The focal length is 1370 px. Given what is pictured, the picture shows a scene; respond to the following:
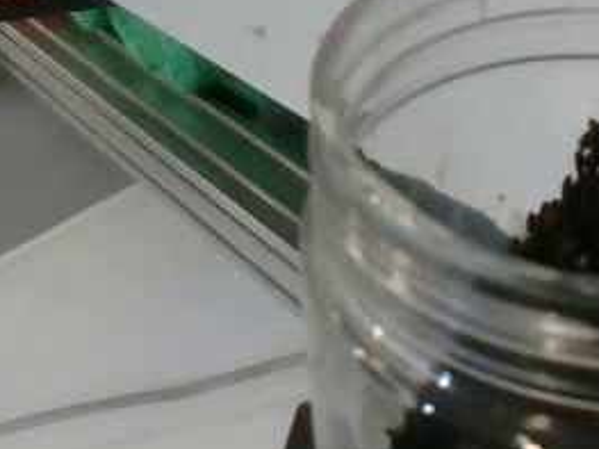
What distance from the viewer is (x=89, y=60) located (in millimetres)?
1017

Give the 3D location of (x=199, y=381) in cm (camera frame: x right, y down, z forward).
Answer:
(-5.9, 9.3, 80.8)

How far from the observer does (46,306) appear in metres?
0.898

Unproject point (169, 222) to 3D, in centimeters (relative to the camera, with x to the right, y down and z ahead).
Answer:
(-8.9, -0.2, 94.2)

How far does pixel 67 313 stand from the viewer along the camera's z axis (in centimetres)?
88.7

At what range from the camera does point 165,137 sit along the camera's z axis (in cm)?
90.6

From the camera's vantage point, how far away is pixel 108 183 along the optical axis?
1001 millimetres

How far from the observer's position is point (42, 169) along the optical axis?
103.4 centimetres

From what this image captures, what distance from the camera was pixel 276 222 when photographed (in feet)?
2.596

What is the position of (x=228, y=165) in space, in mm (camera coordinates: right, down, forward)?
(-44, -37, 853)

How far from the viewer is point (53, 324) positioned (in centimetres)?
88.2

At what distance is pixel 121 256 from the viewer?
0.923 m
